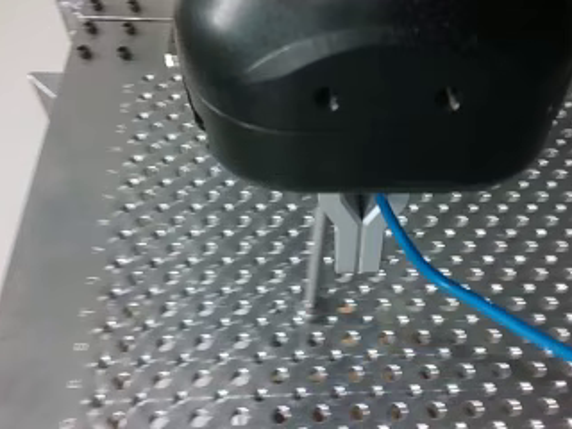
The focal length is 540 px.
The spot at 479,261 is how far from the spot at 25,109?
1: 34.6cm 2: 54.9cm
1
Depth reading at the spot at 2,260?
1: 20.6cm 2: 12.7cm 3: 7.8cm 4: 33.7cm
4
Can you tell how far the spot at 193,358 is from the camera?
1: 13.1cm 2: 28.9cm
2
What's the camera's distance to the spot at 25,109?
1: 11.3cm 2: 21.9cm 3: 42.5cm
3
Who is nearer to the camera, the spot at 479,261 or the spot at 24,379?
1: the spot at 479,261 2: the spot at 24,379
2
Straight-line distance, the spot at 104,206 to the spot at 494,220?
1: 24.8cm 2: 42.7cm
1
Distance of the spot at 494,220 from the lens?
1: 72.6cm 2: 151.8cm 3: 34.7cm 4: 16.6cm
3
